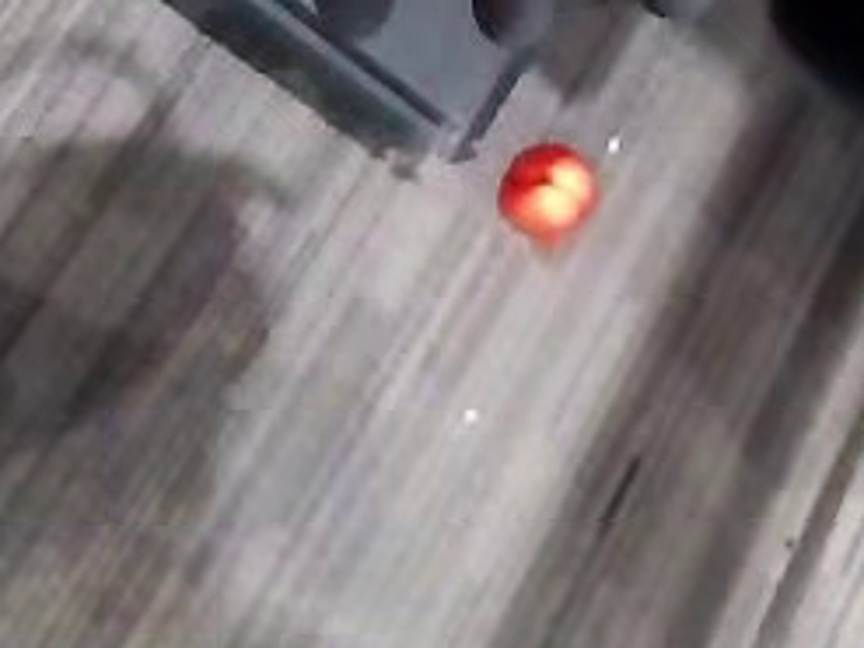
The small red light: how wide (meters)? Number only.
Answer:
0.06
